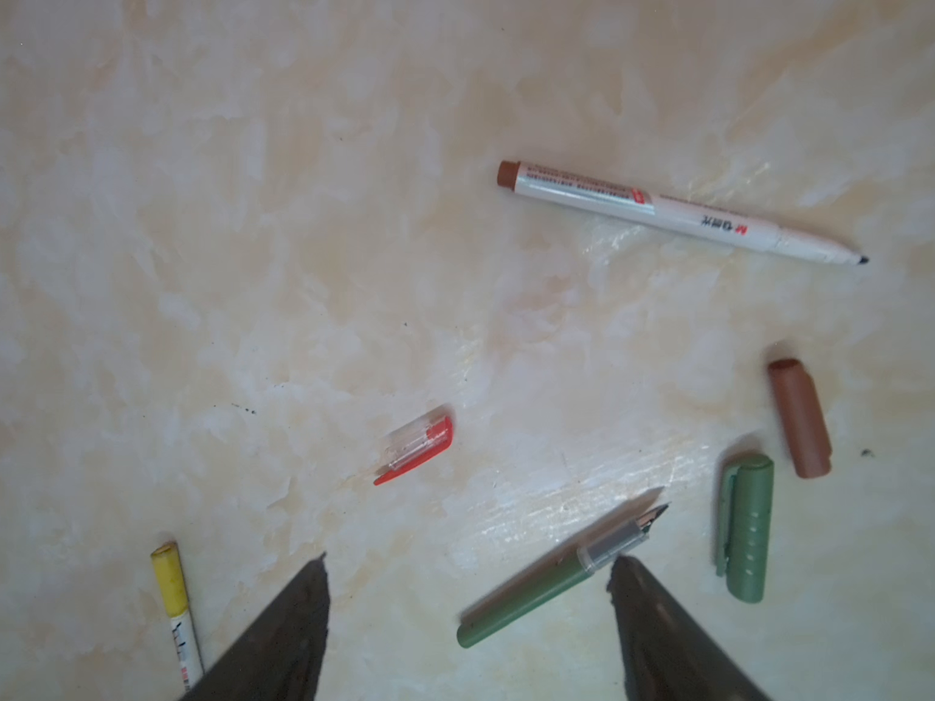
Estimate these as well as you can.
Query: From the image, estimate how long the green cap really is. Answer in metres. Number only.
Result: 0.059
Query: Please compute the straight-line distance between the green pen near (591,555) and the green cap near (745,490). Answer in metres. Number only.
Result: 0.067
Query: The green pen near (591,555) or the white pen near (534,180): which one is farther away from the camera?
Result: green pen
